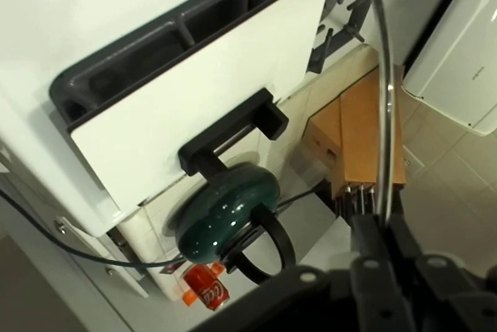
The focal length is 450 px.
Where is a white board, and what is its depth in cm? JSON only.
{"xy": [131, 140], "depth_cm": 43.5}
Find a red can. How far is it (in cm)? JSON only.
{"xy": [202, 280], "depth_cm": 115.4}
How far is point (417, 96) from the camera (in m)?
0.786
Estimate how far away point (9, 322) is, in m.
2.203
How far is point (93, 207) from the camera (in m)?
0.552
